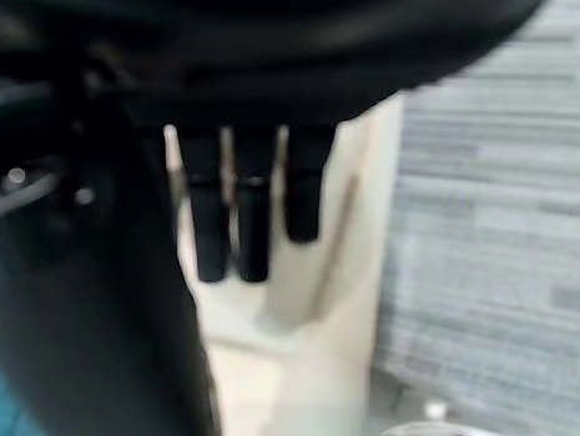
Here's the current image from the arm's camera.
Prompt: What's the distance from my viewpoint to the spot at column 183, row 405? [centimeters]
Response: 8.6 centimeters from the camera.

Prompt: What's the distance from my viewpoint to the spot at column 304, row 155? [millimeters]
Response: Approximately 140 millimeters.

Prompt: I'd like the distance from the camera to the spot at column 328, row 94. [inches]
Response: Around 2.6 inches.

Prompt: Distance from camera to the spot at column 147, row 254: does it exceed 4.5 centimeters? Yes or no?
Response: Yes

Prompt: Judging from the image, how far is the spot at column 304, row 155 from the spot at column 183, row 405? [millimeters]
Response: roughly 90 millimeters

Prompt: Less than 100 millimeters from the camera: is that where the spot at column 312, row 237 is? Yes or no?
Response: No

